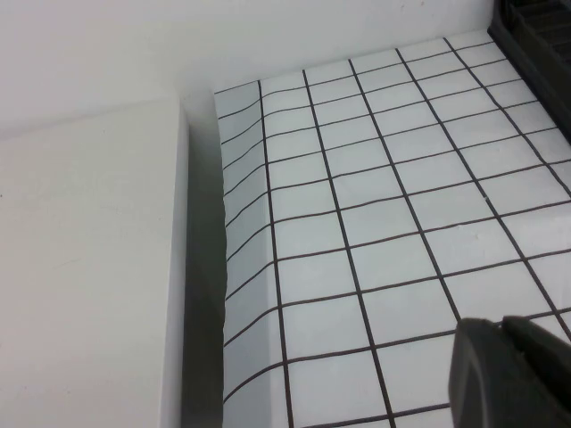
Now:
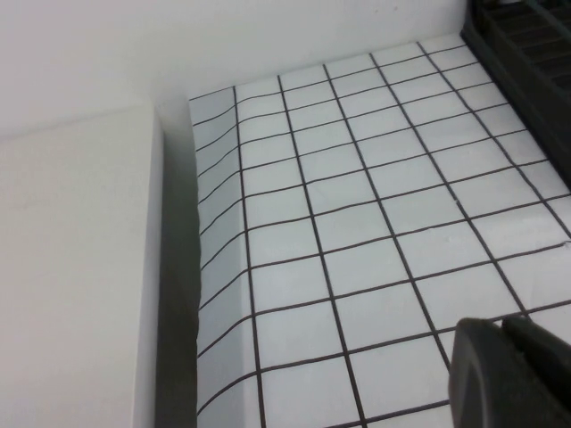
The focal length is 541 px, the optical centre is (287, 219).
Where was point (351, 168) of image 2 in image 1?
[377, 164]
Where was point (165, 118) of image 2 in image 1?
[190, 111]
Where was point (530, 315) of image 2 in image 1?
[561, 315]
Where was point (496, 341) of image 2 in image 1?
on the gripper
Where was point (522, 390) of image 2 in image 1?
on the gripper
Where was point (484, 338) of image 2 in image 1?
on the gripper
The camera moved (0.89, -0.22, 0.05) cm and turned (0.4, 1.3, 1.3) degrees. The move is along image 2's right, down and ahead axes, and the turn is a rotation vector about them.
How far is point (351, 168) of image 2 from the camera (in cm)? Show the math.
In image 1: (377, 164)
Lens distortion: small
Corrected for the turn = (377, 164) rotated by (-0.4, -1.3, -1.3) degrees = (363, 166)
Parallax in x = 363 − 351 = 12 px
Pixels from centre = 363 − 287 = 76 px
Depth = (focal length × move right − pixels from centre × move ahead) ÷ parallax = (541 × 0.89 − 76 × 0.05) ÷ 12 = (481.49 − 3.8) ÷ 12 = 477.69 ÷ 12 = 39.8 cm
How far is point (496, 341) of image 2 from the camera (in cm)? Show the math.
In image 1: it moves with the camera, so can't triangulate
Estimated depth ≈ 9.9 cm
